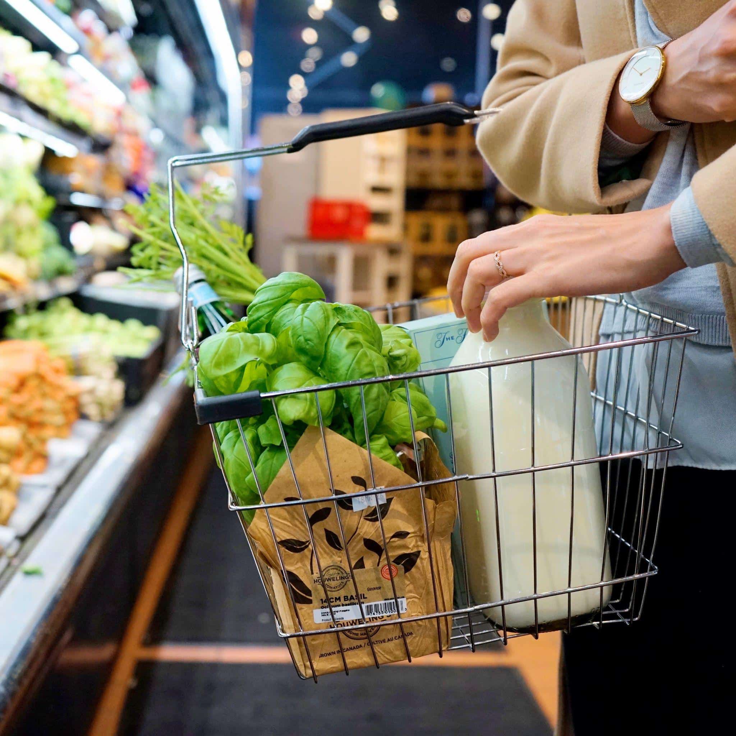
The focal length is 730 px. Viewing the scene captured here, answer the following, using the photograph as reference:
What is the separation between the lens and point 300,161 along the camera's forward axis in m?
8.16

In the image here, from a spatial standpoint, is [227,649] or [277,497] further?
[227,649]

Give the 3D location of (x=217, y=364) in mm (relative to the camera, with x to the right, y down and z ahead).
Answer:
(-123, -3, 602)

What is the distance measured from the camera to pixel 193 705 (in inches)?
76.1

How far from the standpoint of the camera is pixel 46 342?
8.87 ft

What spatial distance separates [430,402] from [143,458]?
75.5 inches

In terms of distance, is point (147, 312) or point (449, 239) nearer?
point (147, 312)

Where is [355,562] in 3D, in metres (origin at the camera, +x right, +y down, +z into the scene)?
(-0.01, 0.17, 0.64)

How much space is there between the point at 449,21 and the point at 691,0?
896 cm

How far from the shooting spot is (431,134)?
793 cm

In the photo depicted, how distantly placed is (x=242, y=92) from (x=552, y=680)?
8.30m

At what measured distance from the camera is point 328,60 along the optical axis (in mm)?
9555

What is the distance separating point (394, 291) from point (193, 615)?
5.38 meters

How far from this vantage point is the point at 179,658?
214cm

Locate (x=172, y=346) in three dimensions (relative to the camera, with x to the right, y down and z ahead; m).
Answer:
(-1.03, -0.11, 3.87)

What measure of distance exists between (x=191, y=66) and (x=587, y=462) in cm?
674

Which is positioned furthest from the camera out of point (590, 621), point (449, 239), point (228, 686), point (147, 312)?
point (449, 239)

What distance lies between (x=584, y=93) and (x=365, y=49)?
9277mm

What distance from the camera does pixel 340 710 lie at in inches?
75.9

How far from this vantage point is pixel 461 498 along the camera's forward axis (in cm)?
73

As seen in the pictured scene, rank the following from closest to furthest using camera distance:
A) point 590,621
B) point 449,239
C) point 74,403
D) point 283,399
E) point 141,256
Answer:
point 283,399, point 590,621, point 141,256, point 74,403, point 449,239

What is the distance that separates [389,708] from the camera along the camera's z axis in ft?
6.37

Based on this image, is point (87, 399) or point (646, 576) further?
point (87, 399)
